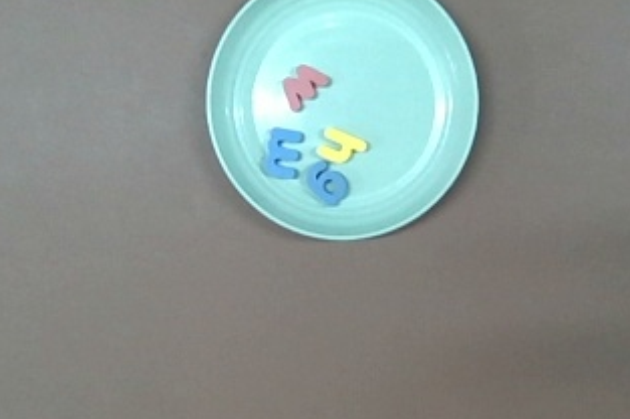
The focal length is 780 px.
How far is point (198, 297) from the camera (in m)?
0.623
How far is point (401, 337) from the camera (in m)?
0.626
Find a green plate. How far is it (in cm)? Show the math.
Position in the image: (399, 7)
Opposite edges: (206, 102), (478, 102)
Apparent size = 478 - 206 = 272 px
True size ≈ 20.0 cm
Depth = focal length · true size / apparent size = 780 · 20.0 / 272 = 57.4 cm
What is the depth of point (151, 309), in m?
0.624
